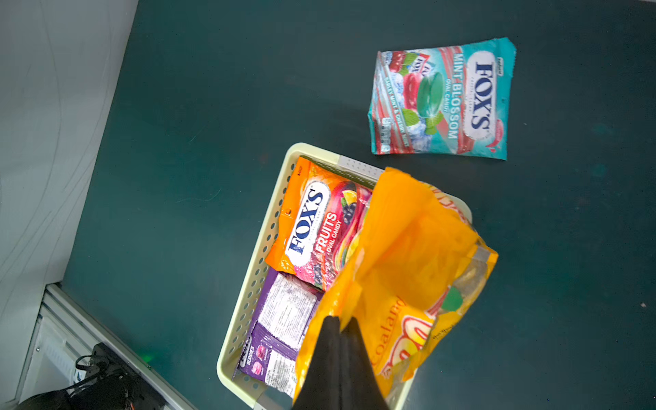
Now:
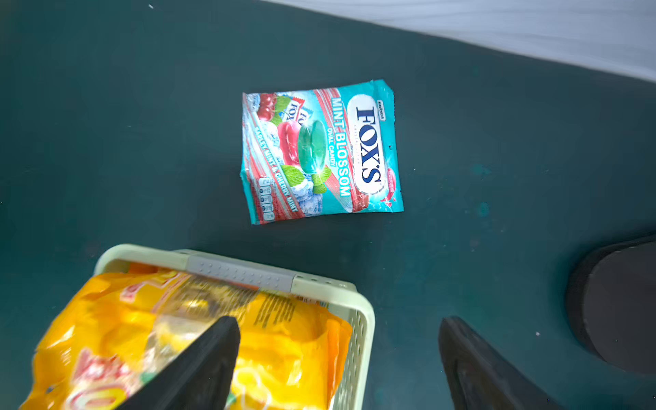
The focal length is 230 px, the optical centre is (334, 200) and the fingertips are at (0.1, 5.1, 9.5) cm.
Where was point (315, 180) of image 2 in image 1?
[427, 123]
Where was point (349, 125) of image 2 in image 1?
[467, 77]
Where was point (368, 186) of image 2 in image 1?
[475, 132]
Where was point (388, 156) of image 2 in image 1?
[499, 109]
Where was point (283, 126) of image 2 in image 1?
[408, 77]
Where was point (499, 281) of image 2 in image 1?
[603, 244]
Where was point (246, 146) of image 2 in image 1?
[375, 92]
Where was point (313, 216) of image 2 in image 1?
[421, 153]
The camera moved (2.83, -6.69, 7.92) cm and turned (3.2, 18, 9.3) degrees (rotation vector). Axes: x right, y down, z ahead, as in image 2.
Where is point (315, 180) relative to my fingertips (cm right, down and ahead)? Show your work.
Same point in image 1: (427, 123)
Lens distortion: small, but non-square pixels can throw off triangulation
Depth by eye ≈ 24.7 cm
Right of the camera = (x - centre x) * depth / focal length = (315 - 334) * 24.7 / 230 = -2.0 cm
Down from the camera = (y - centre y) * depth / focal length = (180 - 200) * 24.7 / 230 = -2.1 cm
From the fingertips = (right, down, depth) - fingertips = (-2.0, -2.1, 24.7) - (0.1, 5.1, 9.5) = (-2.1, -7.2, 15.2) cm
Is that point where the fingertips would close? no
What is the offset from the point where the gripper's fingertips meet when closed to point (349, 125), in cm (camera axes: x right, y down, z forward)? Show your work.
Same point in image 1: (467, 77)
Lens distortion: small, but non-square pixels can throw off triangulation
Depth by eye ≈ 24.6 cm
Right of the camera ≈ 1.6 cm
Down from the camera ≈ -7.5 cm
From the fingertips = (right, down, depth) - fingertips = (1.6, -7.5, 24.6) - (0.1, 5.1, 9.5) = (1.5, -12.6, 15.1) cm
Is that point where the fingertips would close? no
